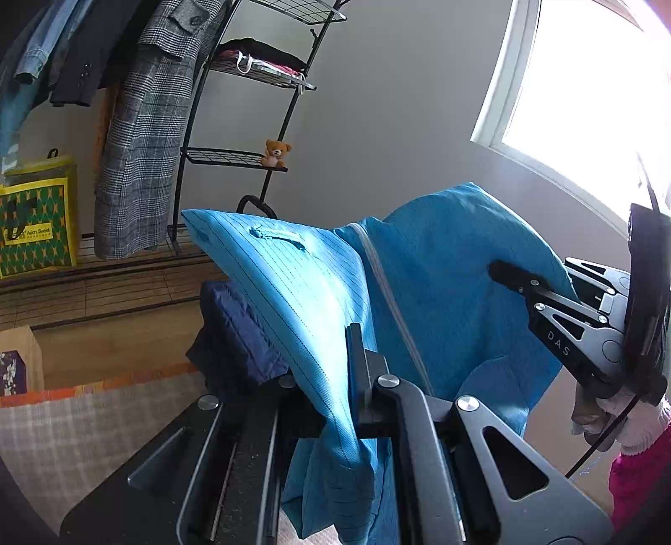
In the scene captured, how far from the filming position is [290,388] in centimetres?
7.7

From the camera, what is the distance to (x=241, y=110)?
3.187ft

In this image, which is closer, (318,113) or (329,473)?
(329,473)

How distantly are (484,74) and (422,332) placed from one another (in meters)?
1.030

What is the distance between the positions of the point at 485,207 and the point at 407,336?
13.1 centimetres

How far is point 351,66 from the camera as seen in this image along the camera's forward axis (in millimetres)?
1009

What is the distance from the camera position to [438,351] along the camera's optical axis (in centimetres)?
19.7

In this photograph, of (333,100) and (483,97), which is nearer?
(483,97)

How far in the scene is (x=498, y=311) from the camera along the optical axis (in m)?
0.178

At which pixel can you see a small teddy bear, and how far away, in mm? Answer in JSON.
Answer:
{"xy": [275, 153], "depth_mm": 841}

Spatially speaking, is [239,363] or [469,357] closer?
[469,357]

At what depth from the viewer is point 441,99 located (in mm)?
794

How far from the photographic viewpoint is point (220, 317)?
247 millimetres

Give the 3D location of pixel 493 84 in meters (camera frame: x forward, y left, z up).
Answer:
(0.666, -0.607, 0.697)

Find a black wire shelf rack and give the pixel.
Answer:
[288, 115]

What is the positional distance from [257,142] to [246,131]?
3.30 inches

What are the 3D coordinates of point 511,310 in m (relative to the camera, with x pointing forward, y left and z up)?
(0.170, -0.140, -0.036)

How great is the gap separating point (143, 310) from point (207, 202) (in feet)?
1.823

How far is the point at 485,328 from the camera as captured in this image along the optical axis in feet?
0.610
